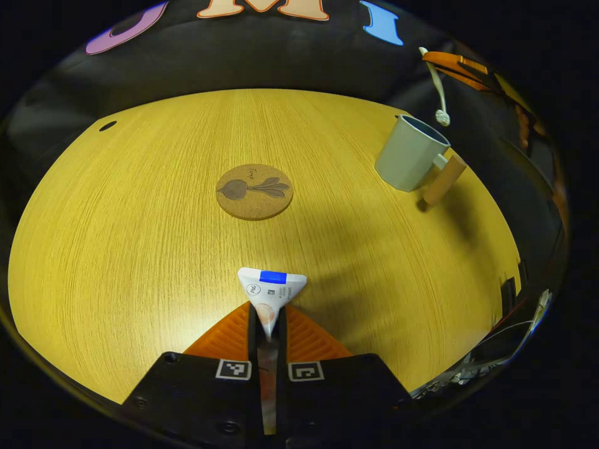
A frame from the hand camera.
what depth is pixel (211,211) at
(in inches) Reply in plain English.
7.3in or so.
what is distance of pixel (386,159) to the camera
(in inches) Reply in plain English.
9.7in from the camera.
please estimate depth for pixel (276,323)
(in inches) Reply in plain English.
I'd say 4.6in.
